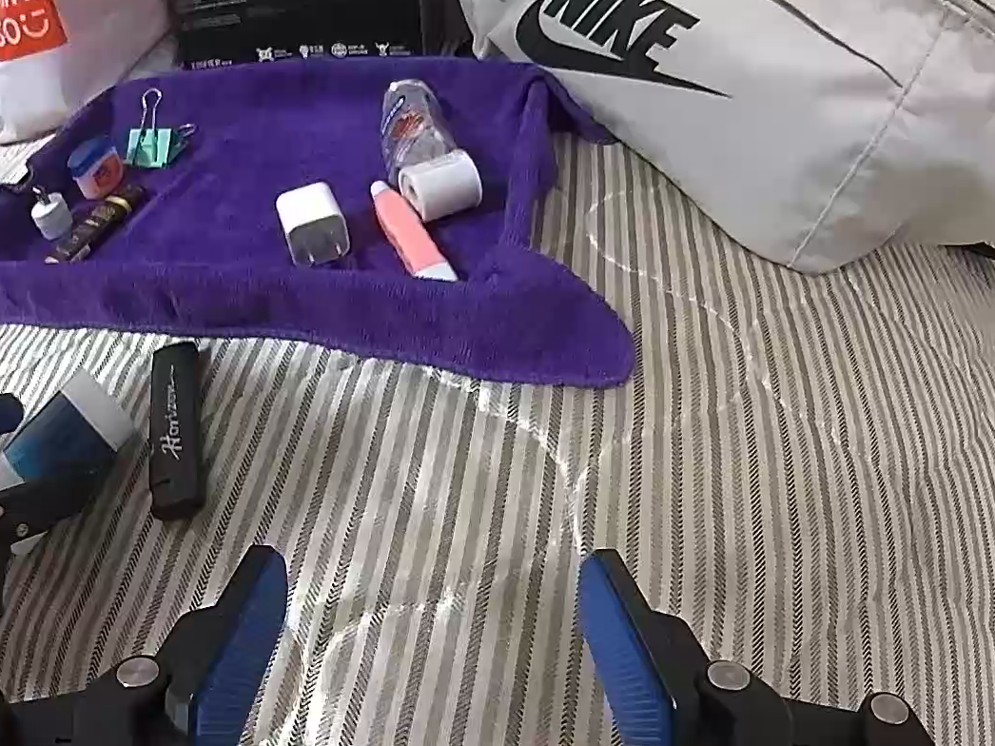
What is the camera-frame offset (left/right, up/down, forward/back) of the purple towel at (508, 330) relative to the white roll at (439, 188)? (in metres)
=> right 0.024, down 0.073, back 0.047
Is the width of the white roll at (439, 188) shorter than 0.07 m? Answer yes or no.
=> Yes
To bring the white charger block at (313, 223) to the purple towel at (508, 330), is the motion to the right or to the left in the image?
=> right
